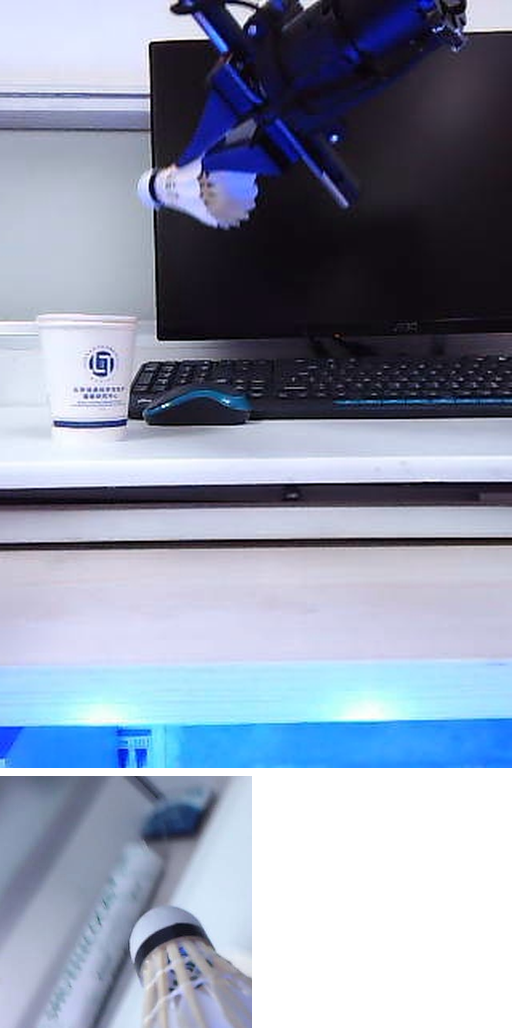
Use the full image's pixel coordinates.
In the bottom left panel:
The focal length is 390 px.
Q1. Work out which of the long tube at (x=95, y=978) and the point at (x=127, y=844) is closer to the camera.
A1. long tube at (x=95, y=978)

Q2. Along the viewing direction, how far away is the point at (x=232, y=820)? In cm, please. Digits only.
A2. 47.1

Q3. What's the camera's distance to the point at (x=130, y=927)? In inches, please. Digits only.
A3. 22.2

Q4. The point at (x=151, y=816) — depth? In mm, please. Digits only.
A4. 699

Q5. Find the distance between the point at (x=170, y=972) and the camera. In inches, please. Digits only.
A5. 3.8

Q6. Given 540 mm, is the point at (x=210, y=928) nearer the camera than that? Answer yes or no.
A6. Yes

